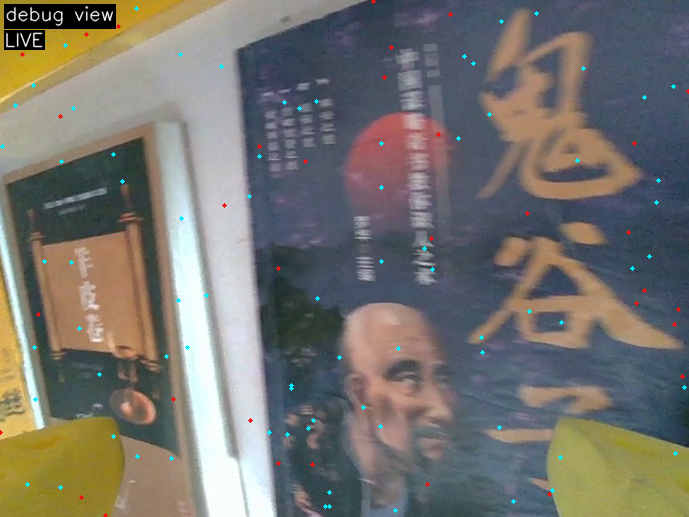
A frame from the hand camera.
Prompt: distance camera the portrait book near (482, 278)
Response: About 13.9 cm.

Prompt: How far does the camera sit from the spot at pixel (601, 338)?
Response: About 12.4 cm.

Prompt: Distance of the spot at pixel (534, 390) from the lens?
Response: About 13.7 cm.

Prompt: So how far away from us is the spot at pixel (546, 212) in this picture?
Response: About 12.7 cm.

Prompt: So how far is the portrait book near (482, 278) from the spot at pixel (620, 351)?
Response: About 3.8 cm.

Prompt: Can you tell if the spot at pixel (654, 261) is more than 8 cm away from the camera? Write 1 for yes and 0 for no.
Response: 1

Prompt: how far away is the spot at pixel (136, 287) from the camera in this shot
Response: About 22.2 cm.

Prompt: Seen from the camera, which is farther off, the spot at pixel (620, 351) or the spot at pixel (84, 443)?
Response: The spot at pixel (620, 351).

